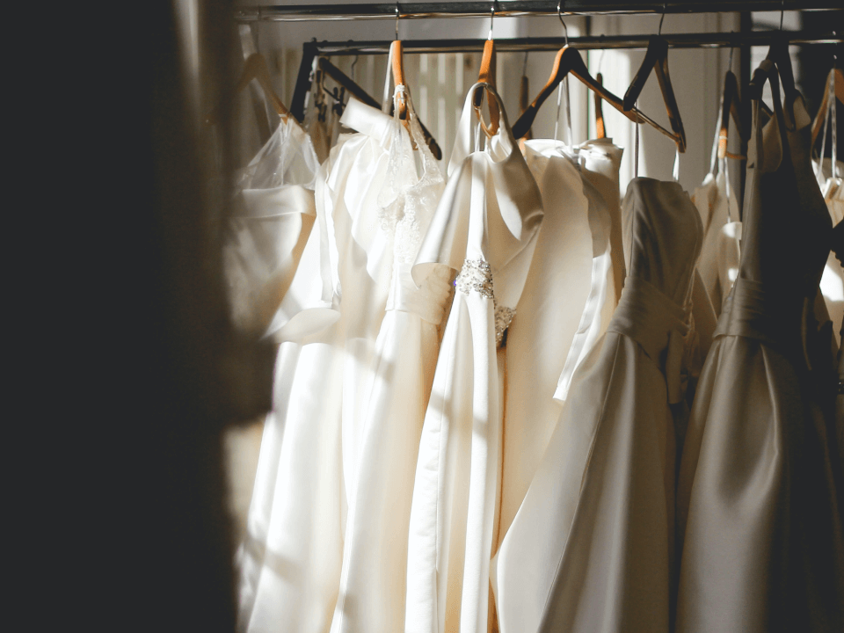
Please give distance of the white wedding dress near (556, 304) from the wooden hanger near (371, 100).
0.68 meters
Depth-wise, which is further back, the wooden hanger near (371, 100) or the white wedding dress near (556, 304)?
The wooden hanger
From the camera, how far is the clothing rack near (592, 40)?
1.49 meters
